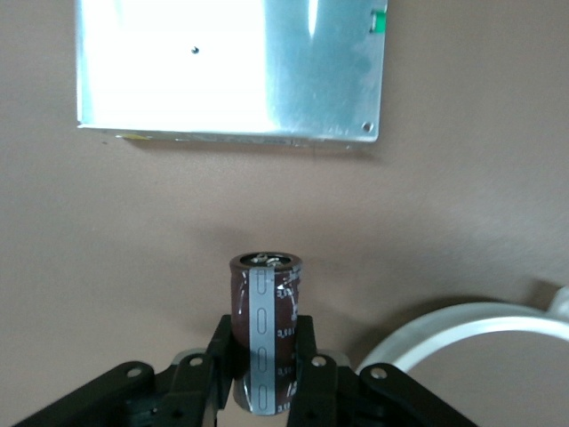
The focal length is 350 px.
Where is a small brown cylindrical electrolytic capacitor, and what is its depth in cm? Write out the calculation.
Pixel: (265, 277)
Opposite edges: (233, 334), (294, 334)
Span in the image = 294 - 233 = 61 px
Actual span ≈ 2.5 cm
Depth = focal length * actual span / span in the image = 350 * 2.5 / 61 = 14.3 cm
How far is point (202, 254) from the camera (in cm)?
19.2
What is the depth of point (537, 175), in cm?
18.5
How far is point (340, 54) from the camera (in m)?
0.143
